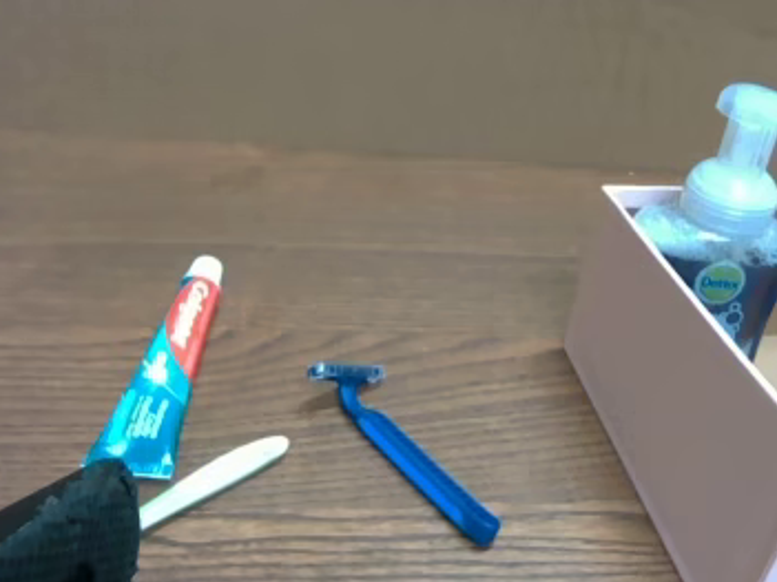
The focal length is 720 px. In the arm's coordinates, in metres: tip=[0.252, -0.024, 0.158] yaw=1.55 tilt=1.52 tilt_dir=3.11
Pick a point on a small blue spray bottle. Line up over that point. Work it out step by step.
Small blue spray bottle: pixel (718, 233)
Going straight down, the gripper lands: below the picture
Error right in the picture ≈ 0.111 m
Error up in the picture ≈ 0.220 m
Picture right, in the arm's axes = (cos(yaw), sin(yaw)) = (cos(1.55), sin(1.55)) = (0.021, 1.000)
Picture up, in the arm's axes = (-sin(yaw), cos(yaw)) = (-1.000, 0.021)
Move = error right × picture right + error up × picture up = 0.111 × (0.021, 1.000) + 0.220 × (-1.000, 0.021) = (-0.218, 0.116) m
Goal = tip + move = (0.252, -0.024) + (-0.218, 0.116) = (0.034, 0.092) m
Distance to move = √((-0.218)² + 0.116²) = 0.247 m
Already lined up (within 0.02 m)? 0.247 ≥ 0.02, so no
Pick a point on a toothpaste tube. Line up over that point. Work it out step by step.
Toothpaste tube: pixel (136, 439)
Going straight down, the gripper lands: below the picture
Error right in the picture ≈ -0.125 m
Error up in the picture ≈ 0.150 m
Picture right, in the arm's axes = (cos(yaw), sin(yaw)) = (cos(1.55), sin(1.55)) = (0.021, 1.000)
Picture up, in the arm's axes = (-sin(yaw), cos(yaw)) = (-1.000, 0.021)
Move = error right × picture right + error up × picture up = -0.125 × (0.021, 1.000) + 0.150 × (-1.000, 0.021) = (-0.153, -0.122) m
Goal = tip + move = (0.252, -0.024) + (-0.153, -0.122) = (0.099, -0.146) m
Distance to move = √((-0.153)² + (-0.122)²) = 0.196 m
Already lined up (within 0.02 m)? 0.196 ≥ 0.02, so no
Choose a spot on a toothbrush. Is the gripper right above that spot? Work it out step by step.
Toothbrush: pixel (251, 459)
Going straight down, the gripper lands: below the picture
Error right in the picture ≈ -0.079 m
Error up in the picture ≈ 0.151 m
Picture right, in the arm's axes = (cos(yaw), sin(yaw)) = (cos(1.55), sin(1.55)) = (0.021, 1.000)
Picture up, in the arm's axes = (-sin(yaw), cos(yaw)) = (-1.000, 0.021)
Move = error right × picture right + error up × picture up = -0.079 × (0.021, 1.000) + 0.151 × (-1.000, 0.021) = (-0.153, -0.076) m
Goal = tip + move = (0.252, -0.024) + (-0.153, -0.076) = (0.099, -0.100) m
Distance to move = √((-0.153)² + (-0.076)²) = 0.171 m
Lined up (within 0.02 m)? 0.171 ≥ 0.02, so no
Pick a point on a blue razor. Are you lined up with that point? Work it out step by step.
Blue razor: pixel (353, 375)
Going straight down, the gripper lands: below the picture
Error right in the picture ≈ -0.046 m
Error up in the picture ≈ 0.209 m
Picture right, in the arm's axes = (cos(yaw), sin(yaw)) = (cos(1.55), sin(1.55)) = (0.021, 1.000)
Picture up, in the arm's axes = (-sin(yaw), cos(yaw)) = (-1.000, 0.021)
Move = error right × picture right + error up × picture up = -0.046 × (0.021, 1.000) + 0.209 × (-1.000, 0.021) = (-0.210, -0.042) m
Goal = tip + move = (0.252, -0.024) + (-0.210, -0.042) = (0.042, -0.066) m
Distance to move = √((-0.210)² + (-0.042)²) = 0.214 m
Lined up (within 0.02 m)? 0.214 ≥ 0.02, so no
